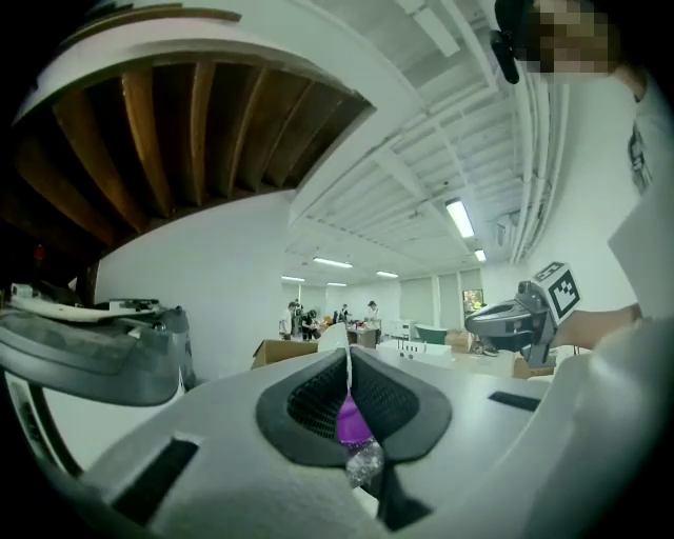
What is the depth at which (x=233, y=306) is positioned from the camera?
1230mm

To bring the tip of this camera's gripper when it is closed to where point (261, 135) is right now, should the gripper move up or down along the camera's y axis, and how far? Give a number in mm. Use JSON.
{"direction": "up", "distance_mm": 966}

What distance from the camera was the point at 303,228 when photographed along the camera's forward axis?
2.77 meters

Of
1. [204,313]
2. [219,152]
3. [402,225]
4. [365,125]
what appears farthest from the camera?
[402,225]

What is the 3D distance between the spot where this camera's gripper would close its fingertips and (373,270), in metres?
5.18

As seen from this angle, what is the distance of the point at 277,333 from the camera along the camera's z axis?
1501mm

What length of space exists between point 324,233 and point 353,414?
9.565 feet

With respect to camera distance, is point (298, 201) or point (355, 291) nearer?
point (298, 201)

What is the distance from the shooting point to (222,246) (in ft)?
4.01

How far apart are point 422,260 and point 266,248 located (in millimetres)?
4370

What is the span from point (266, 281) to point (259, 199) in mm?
868

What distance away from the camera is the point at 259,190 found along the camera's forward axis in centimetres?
143.3

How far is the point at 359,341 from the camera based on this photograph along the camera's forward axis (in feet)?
15.20

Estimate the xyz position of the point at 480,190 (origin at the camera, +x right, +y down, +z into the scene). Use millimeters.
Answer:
(1825, -1067, 1584)

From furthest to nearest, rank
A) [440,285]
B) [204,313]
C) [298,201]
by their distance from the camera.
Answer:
[440,285] → [298,201] → [204,313]

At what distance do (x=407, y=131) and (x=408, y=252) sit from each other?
337.1 centimetres

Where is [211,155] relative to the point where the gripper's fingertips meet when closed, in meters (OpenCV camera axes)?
(-0.893, -0.829, 0.637)

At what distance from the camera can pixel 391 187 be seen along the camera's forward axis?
6.067 ft

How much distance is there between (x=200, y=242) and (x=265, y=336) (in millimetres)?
1051

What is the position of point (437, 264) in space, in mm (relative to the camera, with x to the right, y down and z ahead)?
(3069, -179, 4729)

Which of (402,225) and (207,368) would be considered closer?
(207,368)

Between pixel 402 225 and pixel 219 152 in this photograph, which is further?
pixel 402 225

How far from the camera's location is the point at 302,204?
186.1cm

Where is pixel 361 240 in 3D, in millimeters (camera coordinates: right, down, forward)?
(407, -642, 3383)

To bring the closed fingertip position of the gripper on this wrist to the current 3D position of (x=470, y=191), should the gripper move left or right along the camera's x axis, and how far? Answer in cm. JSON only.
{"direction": "right", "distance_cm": 143.1}

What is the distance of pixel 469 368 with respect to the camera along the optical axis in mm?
2546

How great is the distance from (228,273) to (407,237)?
3152mm
